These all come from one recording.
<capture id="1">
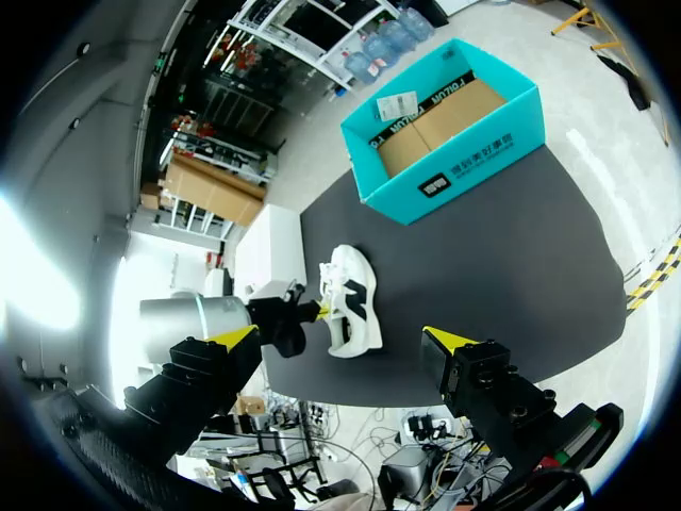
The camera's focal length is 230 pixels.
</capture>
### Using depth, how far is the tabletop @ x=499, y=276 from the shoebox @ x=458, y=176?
20.2 cm.

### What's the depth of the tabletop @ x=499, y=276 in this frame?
33.7 cm.

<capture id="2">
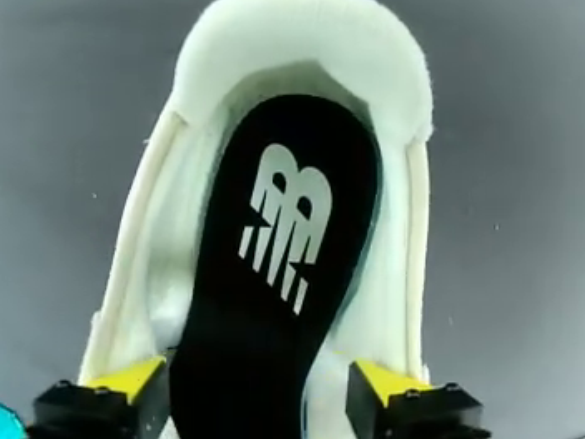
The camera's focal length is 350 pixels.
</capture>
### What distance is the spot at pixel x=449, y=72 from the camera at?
16.2 cm.

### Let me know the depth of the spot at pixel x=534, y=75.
16.4 cm.

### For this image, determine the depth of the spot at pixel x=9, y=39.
14.1 cm.

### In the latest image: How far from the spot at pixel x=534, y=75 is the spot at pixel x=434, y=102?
8.1 cm.

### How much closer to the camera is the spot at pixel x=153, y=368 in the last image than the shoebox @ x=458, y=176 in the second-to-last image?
28.2 cm.

